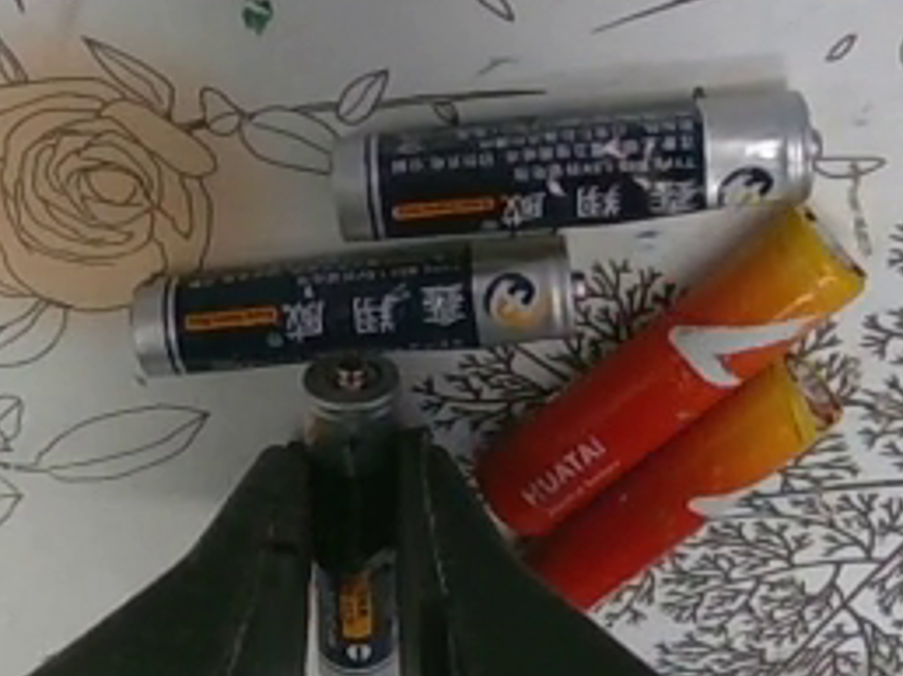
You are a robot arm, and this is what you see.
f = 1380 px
Q1. camera to the dark battery located at 442,292 distance pls
Use centimeters.
A1. 12.9 cm

Q2. Give the true size of the dark battery located at 442,292 along its longest axis. Use centimeters.
A2. 4.2 cm

